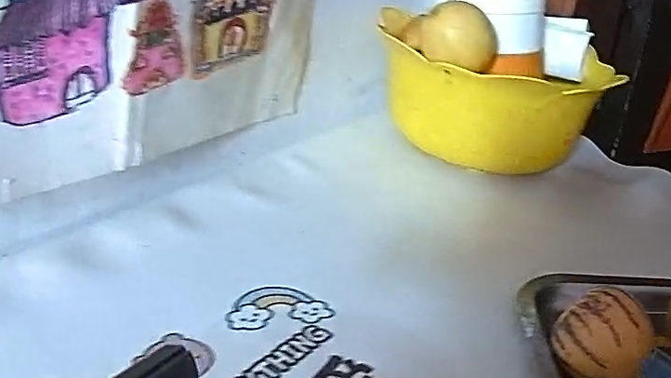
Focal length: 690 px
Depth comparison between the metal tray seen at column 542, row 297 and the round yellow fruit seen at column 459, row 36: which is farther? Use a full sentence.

Comparing the round yellow fruit seen at column 459, row 36 and the metal tray seen at column 542, row 297, the more distant object is the round yellow fruit.

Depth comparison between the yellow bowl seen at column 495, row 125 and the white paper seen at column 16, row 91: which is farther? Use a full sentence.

Comparing the white paper seen at column 16, row 91 and the yellow bowl seen at column 495, row 125, the more distant object is the yellow bowl.

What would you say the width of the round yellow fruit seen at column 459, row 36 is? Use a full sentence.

Side to side, the width of the round yellow fruit seen at column 459, row 36 is about 6 centimeters.

